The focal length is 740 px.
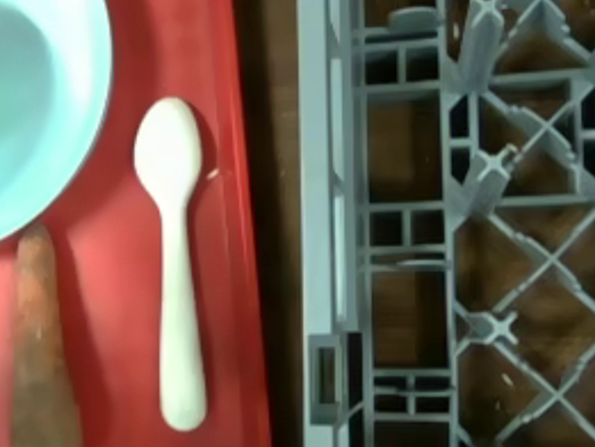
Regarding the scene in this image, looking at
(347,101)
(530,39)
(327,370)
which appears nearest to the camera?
(327,370)

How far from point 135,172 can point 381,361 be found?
0.487 feet

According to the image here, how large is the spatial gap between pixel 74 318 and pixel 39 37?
14.6 cm

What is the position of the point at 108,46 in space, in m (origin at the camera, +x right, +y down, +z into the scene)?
(-0.092, -0.085, 0.356)

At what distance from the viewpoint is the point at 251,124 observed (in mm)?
357

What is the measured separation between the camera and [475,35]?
26.6 centimetres

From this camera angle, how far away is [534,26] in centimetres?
32.4

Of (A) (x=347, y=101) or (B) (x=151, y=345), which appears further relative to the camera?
(B) (x=151, y=345)

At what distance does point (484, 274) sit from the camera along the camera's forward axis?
32.6 cm

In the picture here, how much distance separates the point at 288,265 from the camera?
0.344m

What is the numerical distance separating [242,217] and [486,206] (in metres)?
0.104

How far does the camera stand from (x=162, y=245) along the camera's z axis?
1.151 ft

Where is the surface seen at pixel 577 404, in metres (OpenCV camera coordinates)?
(0.116, 0.076, 0.316)

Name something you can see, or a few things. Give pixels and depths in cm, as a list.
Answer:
- light-blue plate [28, 69]: 37.6 cm
- white spoon [176, 263]: 34.6 cm

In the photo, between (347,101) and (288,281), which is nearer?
(347,101)

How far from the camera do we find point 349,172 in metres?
0.287

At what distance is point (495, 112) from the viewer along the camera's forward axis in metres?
0.327

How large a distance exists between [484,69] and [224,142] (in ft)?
0.398
